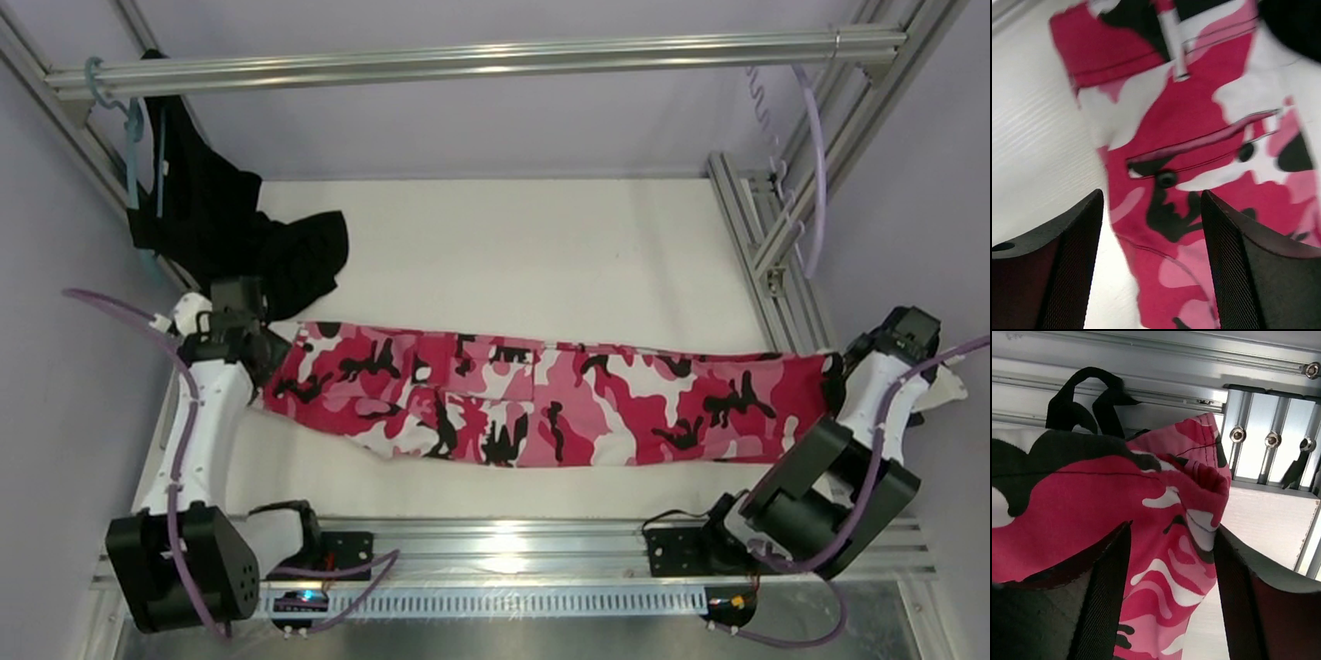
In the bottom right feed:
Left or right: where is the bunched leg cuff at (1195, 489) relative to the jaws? I'm going with right.
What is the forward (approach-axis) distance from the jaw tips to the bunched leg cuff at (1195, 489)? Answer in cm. 1.3 centimeters more.
